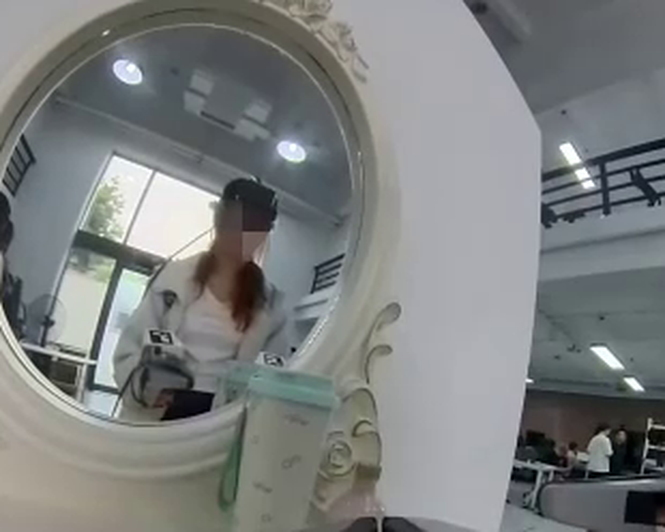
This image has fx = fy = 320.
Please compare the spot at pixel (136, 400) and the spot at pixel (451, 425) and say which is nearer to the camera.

the spot at pixel (136, 400)

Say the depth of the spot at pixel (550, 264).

~101.9 inches

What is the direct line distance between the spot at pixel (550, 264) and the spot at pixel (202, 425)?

~122.2 inches

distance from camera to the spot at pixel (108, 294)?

~12.4 inches

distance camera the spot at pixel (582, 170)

~114.2 inches

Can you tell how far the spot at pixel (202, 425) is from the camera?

~12.0 inches

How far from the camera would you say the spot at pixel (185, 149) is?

~15.5 inches

